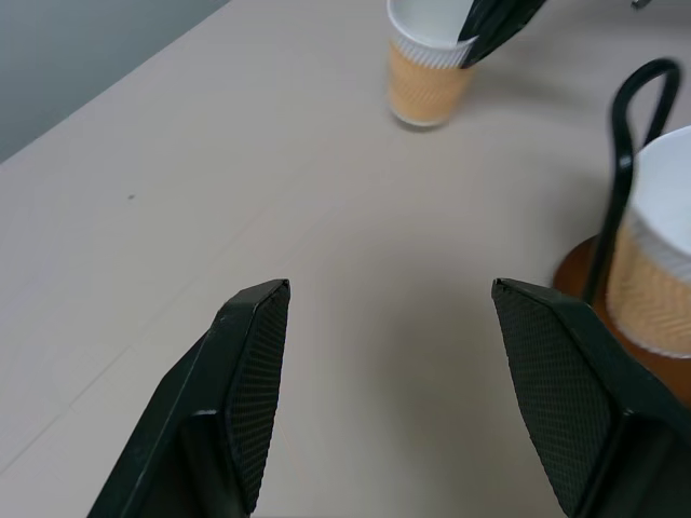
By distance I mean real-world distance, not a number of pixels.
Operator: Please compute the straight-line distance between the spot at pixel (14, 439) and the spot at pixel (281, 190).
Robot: 10.6 in
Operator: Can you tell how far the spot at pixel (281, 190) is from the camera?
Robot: 14.4 in
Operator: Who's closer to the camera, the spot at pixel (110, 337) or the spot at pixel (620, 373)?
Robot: The spot at pixel (620, 373)
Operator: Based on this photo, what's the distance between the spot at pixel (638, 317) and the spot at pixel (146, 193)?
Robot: 16.0 in
